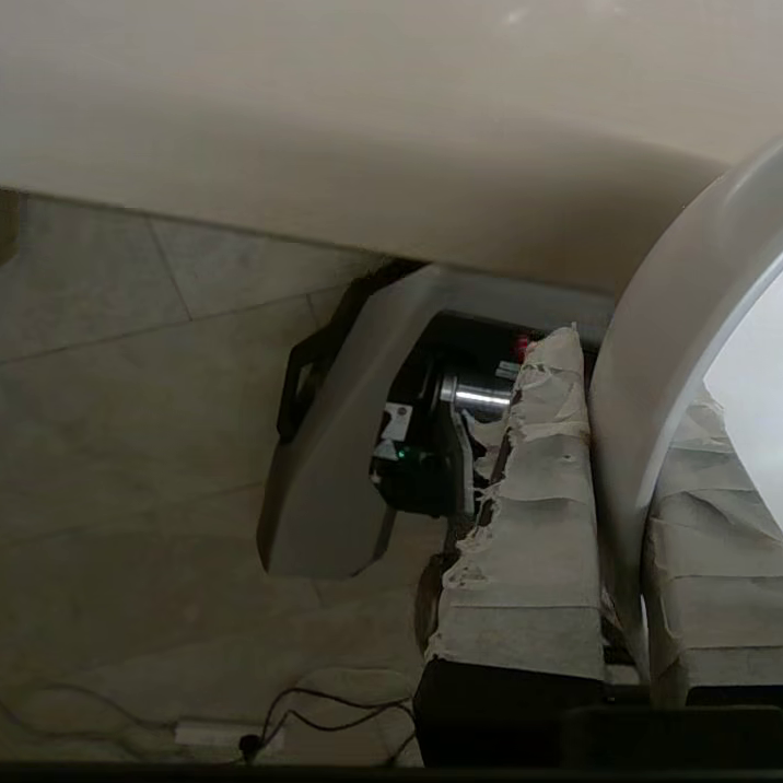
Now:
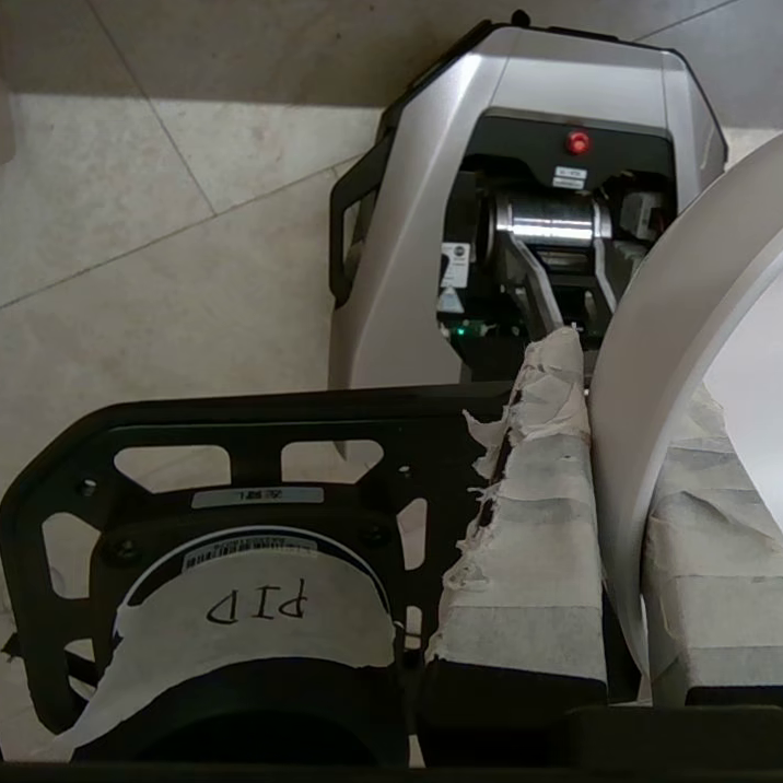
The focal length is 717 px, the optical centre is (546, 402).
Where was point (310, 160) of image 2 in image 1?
[288, 287]
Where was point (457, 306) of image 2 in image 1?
[393, 455]
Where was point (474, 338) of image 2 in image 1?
[408, 468]
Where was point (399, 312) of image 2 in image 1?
[337, 460]
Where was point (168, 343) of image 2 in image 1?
[128, 420]
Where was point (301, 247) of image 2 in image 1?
[266, 357]
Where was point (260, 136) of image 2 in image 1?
[245, 261]
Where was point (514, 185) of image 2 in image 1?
[463, 362]
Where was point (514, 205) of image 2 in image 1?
[460, 376]
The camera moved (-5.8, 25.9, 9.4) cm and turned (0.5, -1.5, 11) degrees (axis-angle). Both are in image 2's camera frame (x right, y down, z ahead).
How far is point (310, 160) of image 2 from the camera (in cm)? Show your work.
Same point in image 1: (288, 287)
Lens distortion: small
Corrected for the turn = (288, 287) rotated by (-0.5, 1.5, -11) degrees = (293, 343)
Disparity in y = 343 - 160 = 183 px
Pixels from centre = 343 - 402 = -59 px
Depth = (focal length * move down - pixels from centre * move ahead) / disparity = (717 * 25.9 - (-59) * 9.4) / 183 = (18570.3 - (-554.6)) / 183 = 19124.9 / 183 = 104.5 cm
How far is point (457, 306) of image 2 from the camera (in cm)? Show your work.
Same point in image 1: (393, 455)
Lens distortion: small
Corrected for the turn = (393, 455) rotated by (-0.5, 1.5, -11) degrees = (426, 487)
Disparity in y = 487 - 306 = 181 px
Pixels from centre = 487 - 402 = 85 px
Depth = (focal length * move down - pixels from centre * move ahead) / disparity = (717 * 25.9 - 85 * 9.4) / 181 = (18570.3 - 799) / 181 = 17771.3 / 181 = 98.2 cm
